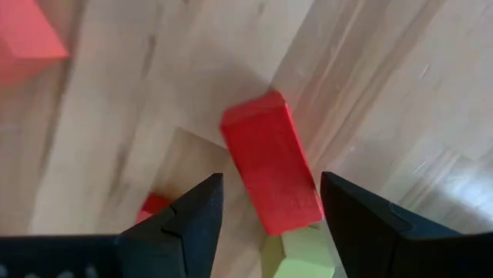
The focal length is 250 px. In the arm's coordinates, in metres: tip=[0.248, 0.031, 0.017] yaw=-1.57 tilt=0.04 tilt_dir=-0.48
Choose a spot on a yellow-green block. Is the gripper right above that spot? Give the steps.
Yellow-green block: pixel (295, 252)
Where the gripper would land: (275, 182)
Gap right in the image ≈ 0.012 m
Gap up in the image ≈ -0.045 m
Image right, in the arm's axes = (cos(yaw), sin(yaw)) = (cos(-1.57), sin(-1.57)) = (0.001, -1.000)
Image up, in the arm's axes = (-sin(yaw), cos(yaw)) = (1.000, 0.001)
Move = gap right × image right + gap up × image up = 0.012 × (0.001, -1.000) + (-0.045) × (1.000, 0.001) = (-0.045, -0.012) m
Target = tip + move = (0.248, 0.031) + (-0.045, -0.012) = (0.203, 0.019) m
Length of the move = √((-0.045)² + (-0.012)²) = 0.047 m
Lined up (within 0.02 m)? 0.047 ≥ 0.02, so no
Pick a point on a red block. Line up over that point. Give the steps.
Red block: pixel (257, 128)
Where the gripper would land: (275, 182)
Gap right in the image ≈ -0.008 m
Gap up in the image ≈ 0.024 m
Image right, in the arm's axes = (cos(yaw), sin(yaw)) = (cos(-1.57), sin(-1.57)) = (0.001, -1.000)
Image up, in the arm's axes = (-sin(yaw), cos(yaw)) = (1.000, 0.001)
Move = gap right × image right + gap up × image up = -0.008 × (0.001, -1.000) + 0.024 × (1.000, 0.001) = (0.024, 0.008) m
Target = tip + move = (0.248, 0.031) + (0.024, 0.008) = (0.272, 0.039) m
Length of the move = √(0.024² + 0.008²) = 0.025 m
Lined up before the move (within 0.02 m)? 0.025 ≥ 0.02, so no
